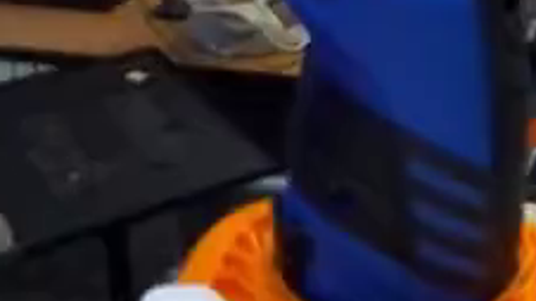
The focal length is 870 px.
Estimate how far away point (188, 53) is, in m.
1.469
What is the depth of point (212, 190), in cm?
88.0
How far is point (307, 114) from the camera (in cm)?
16.5
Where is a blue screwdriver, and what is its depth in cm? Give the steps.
Location: (404, 145)
Endpoints: (291, 177), (524, 170)
Size in the image = sqrt((524 - 291)**2 + (177 - 170)**2) = 233 px
Physical size ~ 4.5 cm
Distance from the camera = focal length * physical size / size in the image = 870 * 4.5 / 233 = 16.8 cm
